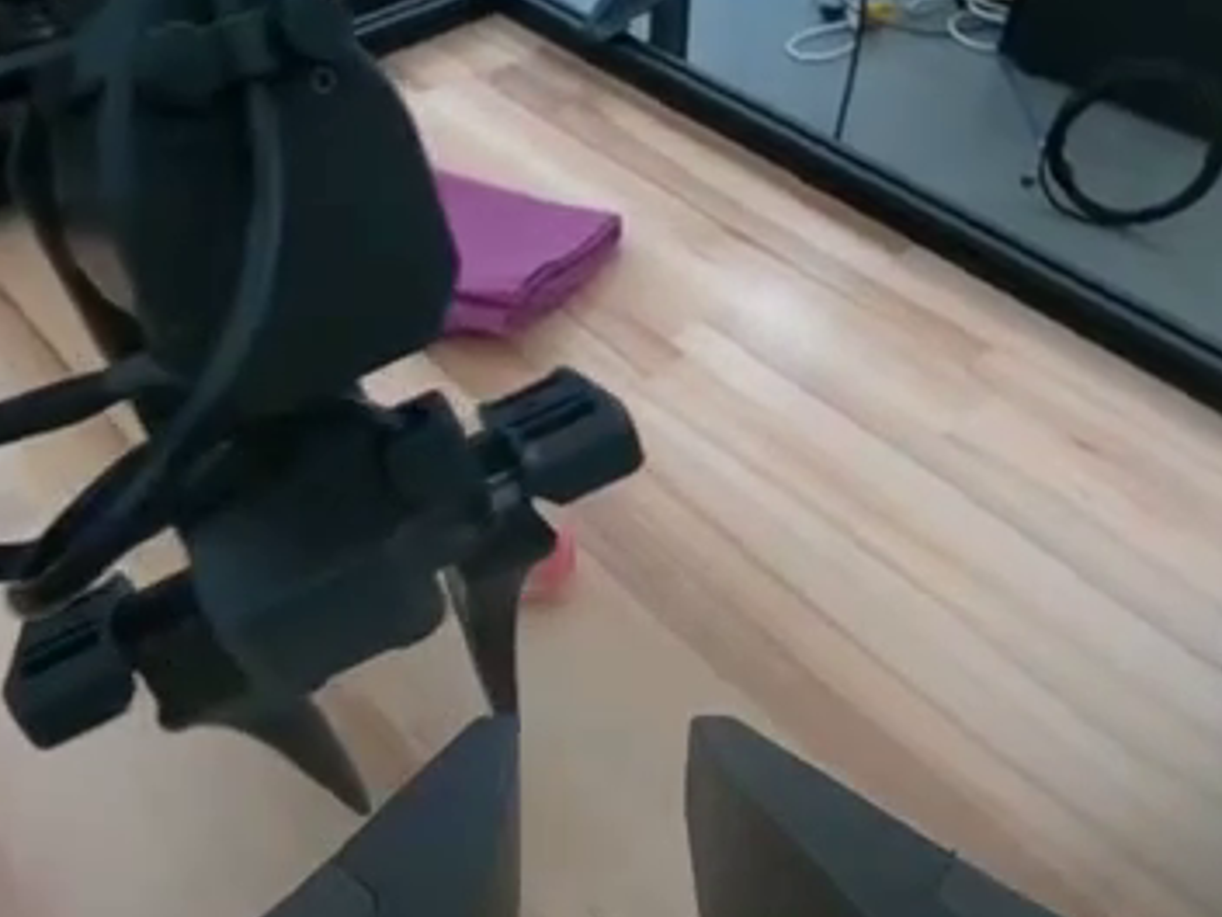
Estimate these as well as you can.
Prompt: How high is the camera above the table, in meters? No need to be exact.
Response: ~0.35m

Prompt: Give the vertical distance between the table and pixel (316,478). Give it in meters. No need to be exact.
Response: ~0.17m

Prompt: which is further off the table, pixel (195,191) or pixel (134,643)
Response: pixel (195,191)

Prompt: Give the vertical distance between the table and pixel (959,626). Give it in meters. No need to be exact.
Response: ~0.00m

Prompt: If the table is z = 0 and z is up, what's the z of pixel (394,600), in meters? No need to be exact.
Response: ~0.15m

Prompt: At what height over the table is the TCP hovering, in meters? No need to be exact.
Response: ~0.26m

